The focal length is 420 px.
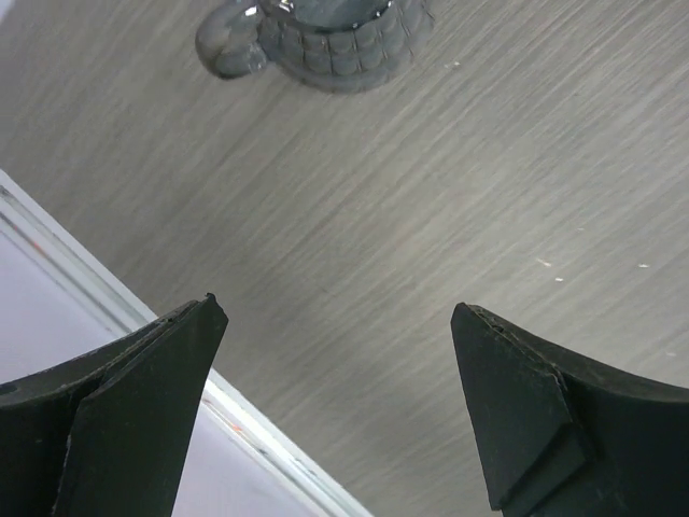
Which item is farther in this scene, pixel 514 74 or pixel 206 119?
pixel 206 119

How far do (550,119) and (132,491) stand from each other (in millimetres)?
286

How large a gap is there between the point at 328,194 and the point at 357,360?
0.422ft

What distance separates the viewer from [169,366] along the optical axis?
0.361 ft

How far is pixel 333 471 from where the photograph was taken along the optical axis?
0.358m

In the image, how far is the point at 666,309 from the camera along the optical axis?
29.5 centimetres

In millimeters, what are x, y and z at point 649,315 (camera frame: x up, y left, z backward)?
(-39, -216, -297)

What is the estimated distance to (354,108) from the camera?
275 millimetres

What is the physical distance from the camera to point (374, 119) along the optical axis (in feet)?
0.905

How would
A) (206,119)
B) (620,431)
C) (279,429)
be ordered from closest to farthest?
(620,431) → (206,119) → (279,429)

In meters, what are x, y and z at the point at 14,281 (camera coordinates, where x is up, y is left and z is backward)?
(-0.017, 0.267, -0.337)

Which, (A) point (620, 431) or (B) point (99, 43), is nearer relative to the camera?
(A) point (620, 431)

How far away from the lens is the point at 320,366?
0.330 meters

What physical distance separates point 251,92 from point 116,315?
212mm

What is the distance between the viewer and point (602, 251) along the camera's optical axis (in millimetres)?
287

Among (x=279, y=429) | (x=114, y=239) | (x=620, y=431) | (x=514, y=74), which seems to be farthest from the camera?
(x=279, y=429)

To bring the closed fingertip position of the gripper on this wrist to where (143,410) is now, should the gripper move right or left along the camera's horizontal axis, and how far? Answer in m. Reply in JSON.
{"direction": "left", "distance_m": 0.042}

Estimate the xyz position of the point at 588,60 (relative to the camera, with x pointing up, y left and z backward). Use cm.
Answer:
(12.2, -14.9, -25.6)

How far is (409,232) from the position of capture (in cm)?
29.5

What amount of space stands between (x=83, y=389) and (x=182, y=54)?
262 millimetres

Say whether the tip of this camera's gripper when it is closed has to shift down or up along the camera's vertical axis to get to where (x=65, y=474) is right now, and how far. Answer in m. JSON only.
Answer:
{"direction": "down", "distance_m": 0.016}

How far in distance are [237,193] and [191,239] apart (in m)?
0.051

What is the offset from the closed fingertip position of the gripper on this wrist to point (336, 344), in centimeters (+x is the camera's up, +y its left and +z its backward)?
(-4.5, 0.4, -17.4)

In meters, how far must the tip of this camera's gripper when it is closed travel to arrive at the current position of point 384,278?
0.160

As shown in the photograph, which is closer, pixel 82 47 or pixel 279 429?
pixel 82 47

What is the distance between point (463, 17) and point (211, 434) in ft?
1.268

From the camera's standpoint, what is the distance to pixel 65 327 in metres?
0.347
